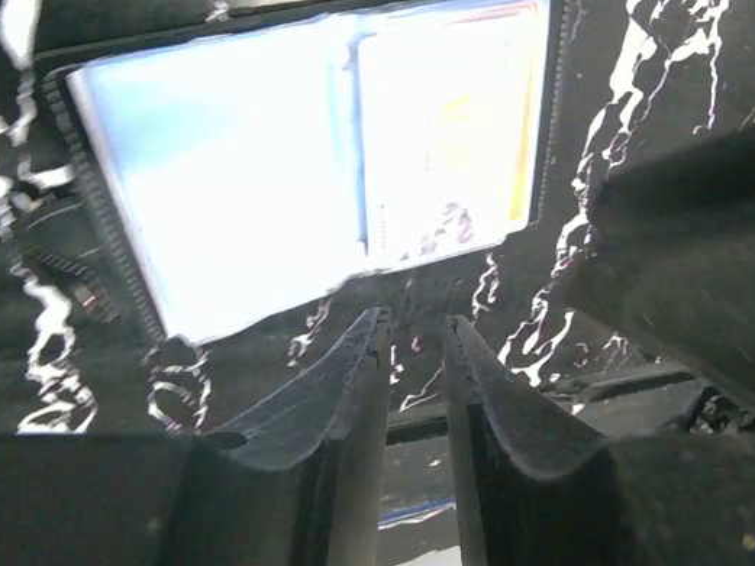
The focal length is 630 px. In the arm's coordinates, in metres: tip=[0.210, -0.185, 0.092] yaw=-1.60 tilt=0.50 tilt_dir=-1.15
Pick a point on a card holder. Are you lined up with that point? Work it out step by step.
Card holder: pixel (283, 135)
Going straight down, the gripper lands at: (320, 183)
Gap right in the image ≈ -0.010 m
Gap up in the image ≈ 0.020 m
Image right, in the arm's axes = (cos(yaw), sin(yaw)) = (cos(-1.60), sin(-1.60)) = (-0.029, -1.000)
Image up, in the arm's axes = (-sin(yaw), cos(yaw)) = (1.000, -0.029)
Move = gap right * image right + gap up * image up = -0.010 * (-0.029, -1.000) + 0.020 * (1.000, -0.029) = (0.020, 0.009) m
Target = tip + move = (0.210, -0.185) + (0.020, 0.009) = (0.230, -0.176) m
Distance to move = sqrt(0.020^2 + 0.009^2) = 0.022 m
Lined up (within 0.02 m)? 0.022 >= 0.02, so no
